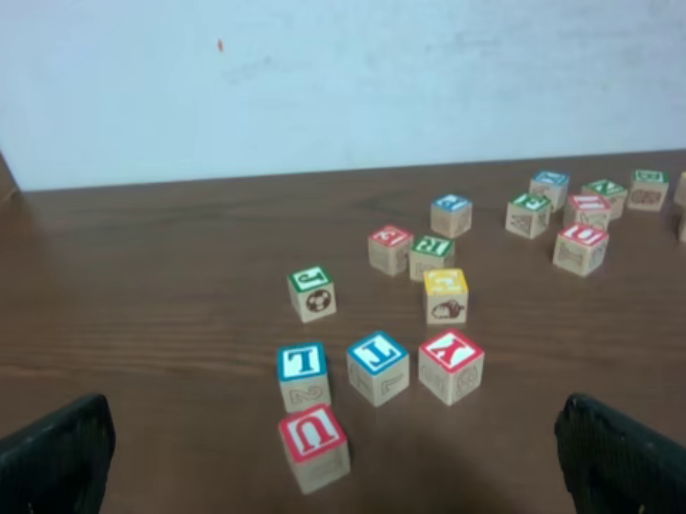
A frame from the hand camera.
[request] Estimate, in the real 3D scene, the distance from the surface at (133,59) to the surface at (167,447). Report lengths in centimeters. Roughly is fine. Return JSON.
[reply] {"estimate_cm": 47}
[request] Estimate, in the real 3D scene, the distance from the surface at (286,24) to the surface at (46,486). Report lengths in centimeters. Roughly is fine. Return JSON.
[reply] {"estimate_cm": 54}
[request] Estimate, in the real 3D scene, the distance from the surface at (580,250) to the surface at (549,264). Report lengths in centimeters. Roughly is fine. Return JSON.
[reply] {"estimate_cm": 3}
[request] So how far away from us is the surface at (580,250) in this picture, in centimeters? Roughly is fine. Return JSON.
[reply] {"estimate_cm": 38}
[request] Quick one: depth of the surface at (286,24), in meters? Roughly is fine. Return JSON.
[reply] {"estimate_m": 0.52}
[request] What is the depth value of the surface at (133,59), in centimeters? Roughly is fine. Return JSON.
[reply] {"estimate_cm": 56}
